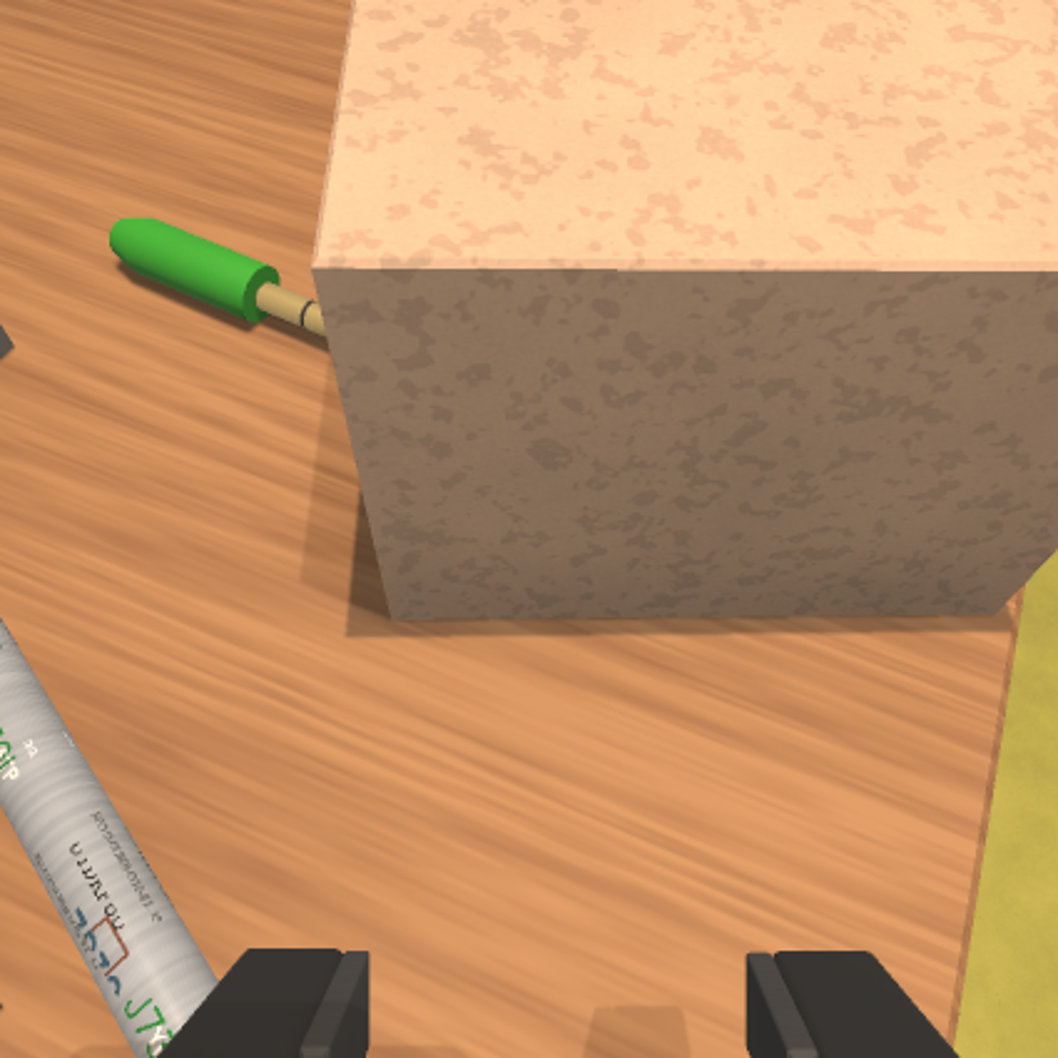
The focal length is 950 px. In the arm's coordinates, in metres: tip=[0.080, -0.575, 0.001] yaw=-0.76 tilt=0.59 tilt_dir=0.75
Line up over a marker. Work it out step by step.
Marker: at (60, 817)
Going straight down, the gripper lands at: (539, 1042)
Error right in the picture ~ -0.073 m
Error up in the picture ~ 0.027 m
Picture right, in the arm's axes = (cos(yaw), sin(yaw)) = (cos(-0.76), sin(-0.76)) = (0.725, -0.689)
Picture up, in the arm's axes = (-sin(yaw), cos(yaw)) = (0.689, 0.725)
Move = error right * picture right + error up * picture up = -0.073 * (0.725, -0.689) + 0.027 * (0.689, 0.725) = (-0.034, 0.070) m
Goal = tip + move = (0.080, -0.575) + (-0.034, 0.070) = (0.046, -0.505) m
Distance to move = sqrt((-0.034)**2 + 0.070**2) = 0.078 m
Lined up to begin with (within 0.02 m)? 0.078 >= 0.02, so no
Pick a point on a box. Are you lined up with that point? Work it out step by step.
Box: at (765, 257)
Going straight down, the gripper lands at: (539, 1042)
Error right in the picture ~ 0.022 m
Error up in the picture ~ 0.070 m
Picture right, in the arm's axes = (cos(yaw), sin(yaw)) = (cos(-0.76), sin(-0.76)) = (0.725, -0.689)
Picture up, in the arm's axes = (-sin(yaw), cos(yaw)) = (0.689, 0.725)
Move = error right * picture right + error up * picture up = 0.022 * (0.725, -0.689) + 0.070 * (0.689, 0.725) = (0.064, 0.036) m
Goal = tip + move = (0.080, -0.575) + (0.064, 0.036) = (0.144, -0.539) m
Distance to move = sqrt(0.064**2 + 0.036**2) = 0.073 m
Lined up (within 0.02 m)? 0.073 >= 0.02, so no
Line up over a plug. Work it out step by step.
Plug: at (210, 272)
Going straight down, the gripper lands at: (539, 1042)
Error right in the picture ~ -0.074 m
Error up in the picture ~ 0.145 m
Picture right, in the arm's axes = (cos(yaw), sin(yaw)) = (cos(-0.76), sin(-0.76)) = (0.725, -0.689)
Picture up, in the arm's axes = (-sin(yaw), cos(yaw)) = (0.689, 0.725)
Move = error right * picture right + error up * picture up = -0.074 * (0.725, -0.689) + 0.145 * (0.689, 0.725) = (0.046, 0.156) m
Goal = tip + move = (0.080, -0.575) + (0.046, 0.156) = (0.126, -0.419) m
Distance to move = sqrt(0.046**2 + 0.156**2) = 0.163 m
Lined up to begin with (within 0.02 m)? 0.163 >= 0.02, so no
